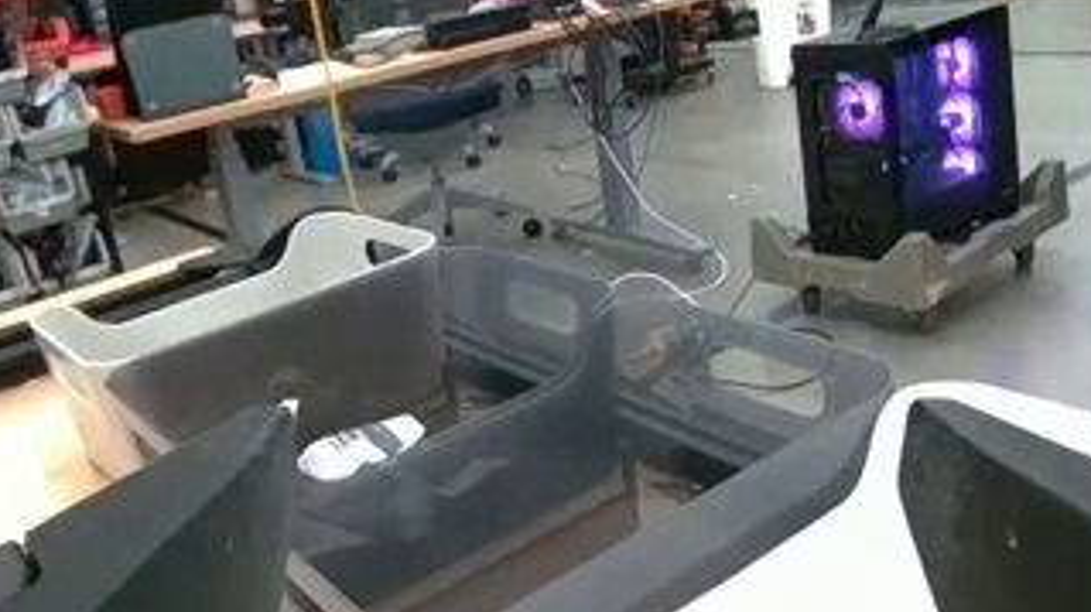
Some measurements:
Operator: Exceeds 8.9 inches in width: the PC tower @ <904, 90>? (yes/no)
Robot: yes
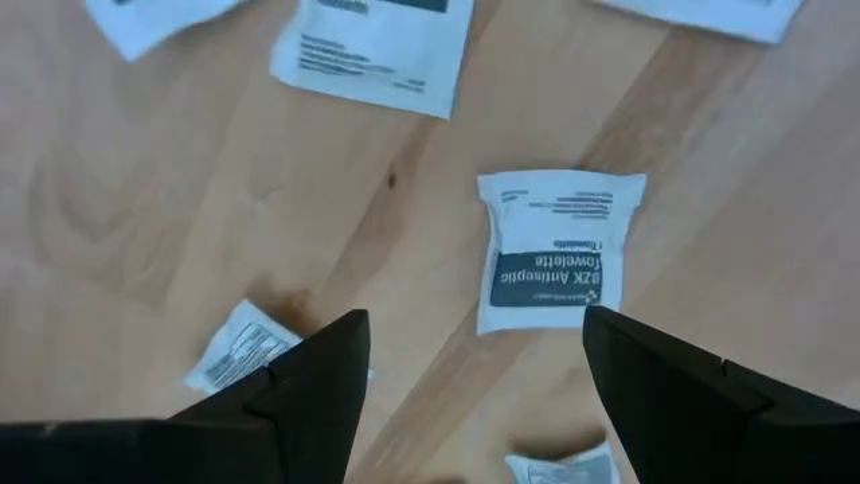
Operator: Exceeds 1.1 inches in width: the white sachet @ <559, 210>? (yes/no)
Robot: yes
